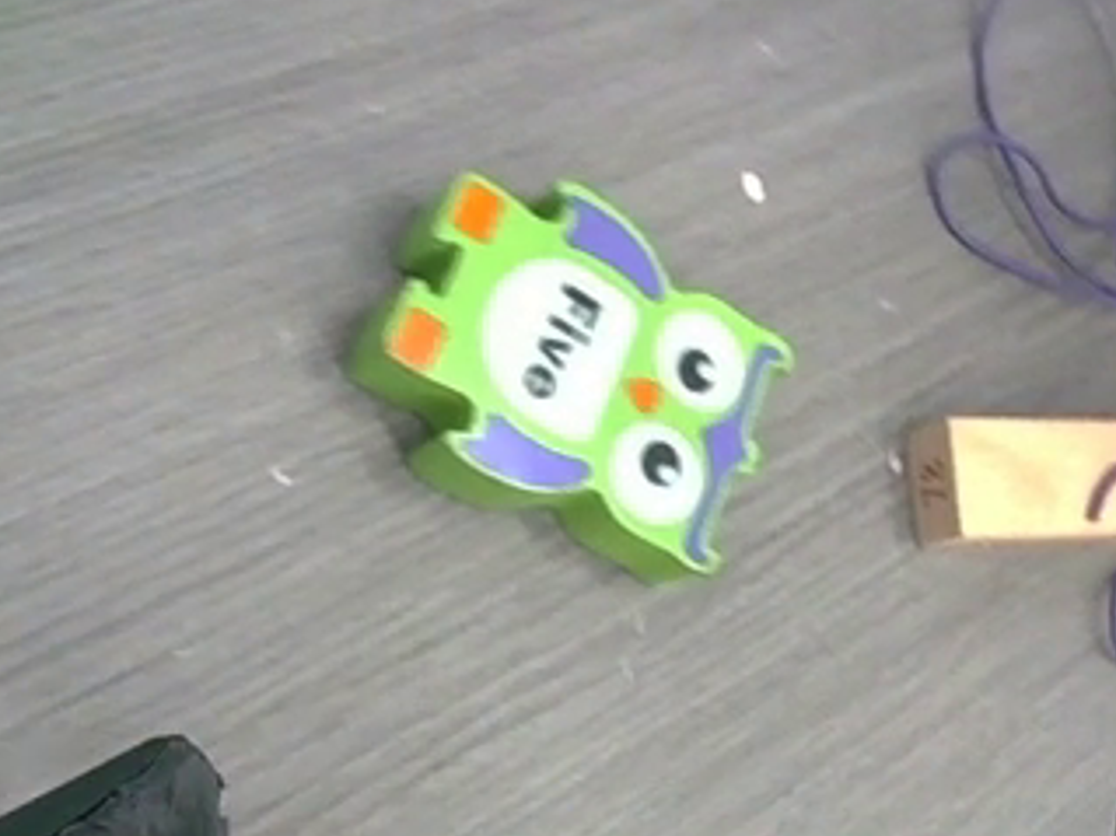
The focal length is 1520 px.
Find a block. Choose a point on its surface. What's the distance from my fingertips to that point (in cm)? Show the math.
Where the fingertips would meet: pixel (660, 807), depth ≈ 14.9 cm
Block: pixel (1005, 473), depth ≈ 30.8 cm
Ahead = object depth - fingertip depth = 30.8 - 14.9 = 15.9 cm
Right of the fingertips ≈ 6.7 cm
Down from the fingertips ≈ -4.8 cm
Distance = √(ahead² + right² + down²) = √(15.9² + 6.7² + (-4.8)²) = 17.9 cm
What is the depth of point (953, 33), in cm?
33.3
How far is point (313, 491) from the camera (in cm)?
24.9
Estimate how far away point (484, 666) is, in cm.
26.1
